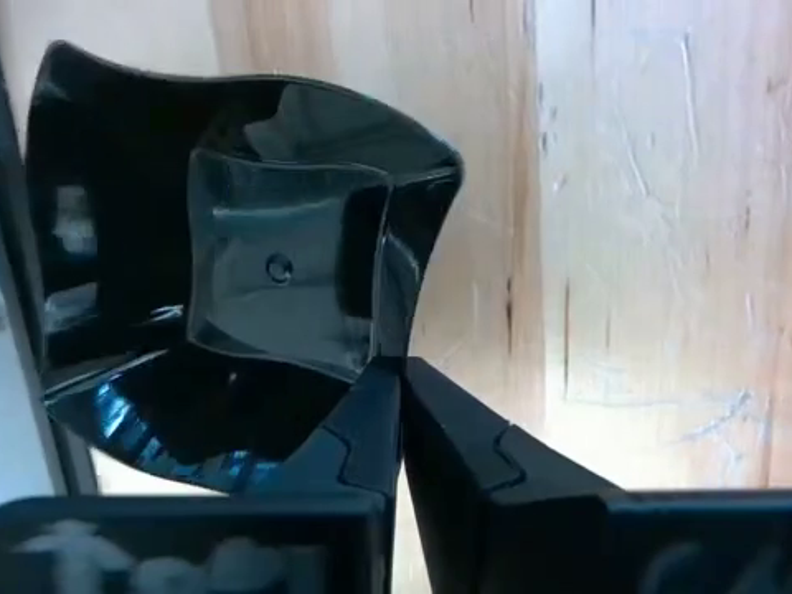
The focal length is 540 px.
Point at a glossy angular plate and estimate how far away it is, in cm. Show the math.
Pixel: (241, 197)
Opposite edges: (189, 483), (257, 76)
Size in the image = √((257 − 189)² + (483 − 76)²) = 413 px
Physical size ≈ 9.6 cm
Distance = focal length × physical size / size in the image = 540 × 9.6 / 413 = 12.6 cm
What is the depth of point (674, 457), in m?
0.12
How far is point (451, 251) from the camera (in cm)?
12.4
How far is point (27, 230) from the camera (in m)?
0.16
